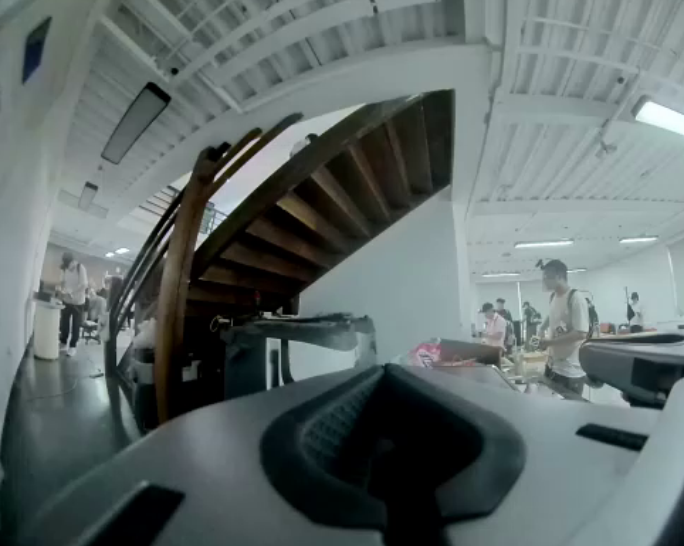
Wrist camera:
Depth of the surface at (371, 321) from the viewer in metres? Just the number.

2.00

I'd like the distance from the camera to the surface at (202, 284). Use metres. Just the number.

1.79

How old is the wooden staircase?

The photo doesn't show how old the staircase is, so I can't tell.

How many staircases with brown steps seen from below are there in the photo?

There is one staircase with brown steps seen from below.

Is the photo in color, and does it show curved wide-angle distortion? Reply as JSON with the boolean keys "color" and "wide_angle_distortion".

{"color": true, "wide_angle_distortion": true}

Can you see whether the machine @ (297, 328) or the surface at (331, 271) is farther from the camera?

surface at (331, 271)

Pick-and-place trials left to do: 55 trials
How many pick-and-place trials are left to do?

There are 55 trials left to do.

